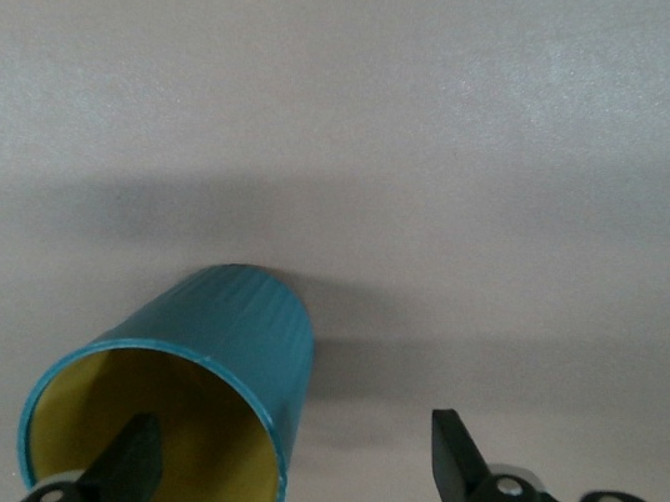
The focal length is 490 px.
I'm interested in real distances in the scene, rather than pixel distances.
What's the length of the vector from the spot at x=541, y=257 to the spot at x=185, y=206?
0.162 m
The spot at x=493, y=38 is how far from the camera?
0.197 m
Please tell me the depth of the spot at x=295, y=230 as seen from the camera.
0.220 m
Tell me the distance between the spot at x=371, y=331 and the spot at x=381, y=16.
0.138 m
